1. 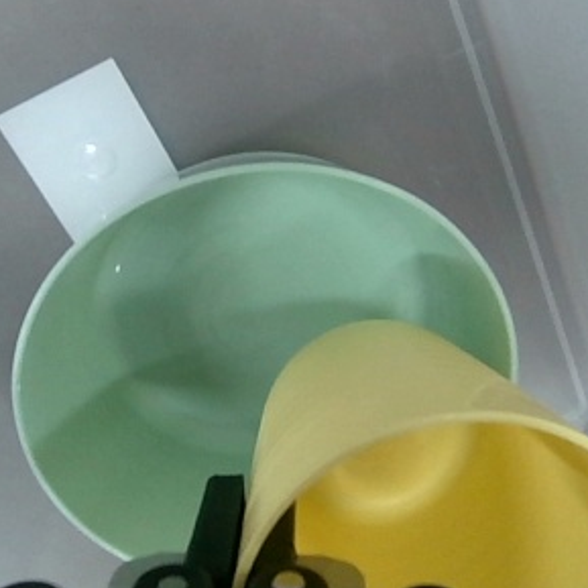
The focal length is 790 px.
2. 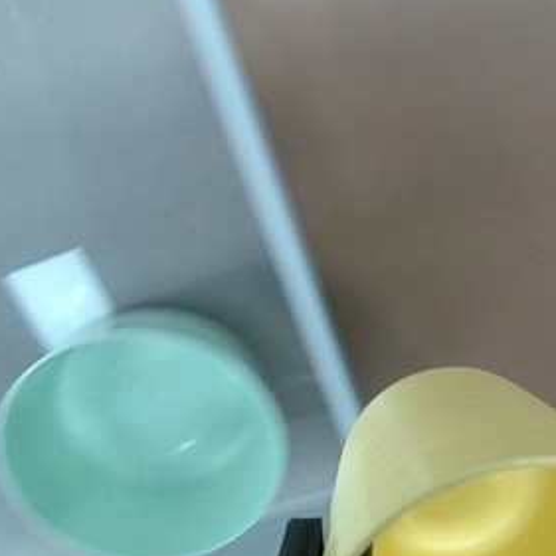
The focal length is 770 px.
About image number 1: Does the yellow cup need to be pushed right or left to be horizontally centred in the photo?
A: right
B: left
B

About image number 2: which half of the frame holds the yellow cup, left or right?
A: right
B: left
A

